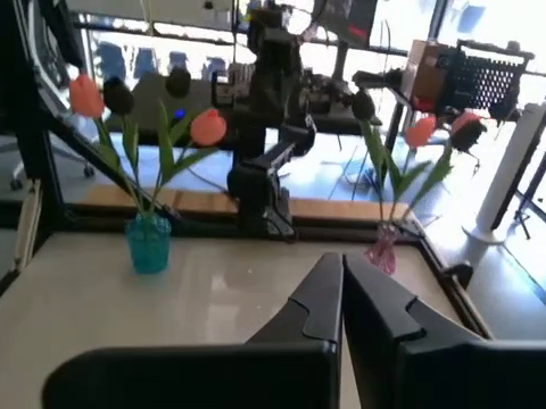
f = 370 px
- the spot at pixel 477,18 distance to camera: 308.5 cm
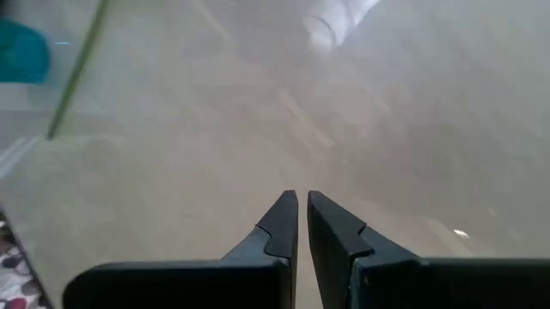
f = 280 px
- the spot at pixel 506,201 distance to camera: 13.2 cm
